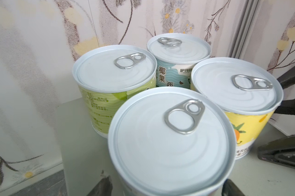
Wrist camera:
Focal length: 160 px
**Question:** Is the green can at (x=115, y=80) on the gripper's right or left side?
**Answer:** left

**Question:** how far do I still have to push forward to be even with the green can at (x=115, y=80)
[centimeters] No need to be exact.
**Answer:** 6

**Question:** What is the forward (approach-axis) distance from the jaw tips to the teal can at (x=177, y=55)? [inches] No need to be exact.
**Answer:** 4

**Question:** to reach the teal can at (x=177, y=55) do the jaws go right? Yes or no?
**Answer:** Yes.

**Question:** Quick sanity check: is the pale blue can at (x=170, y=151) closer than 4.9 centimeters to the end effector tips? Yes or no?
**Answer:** Yes.

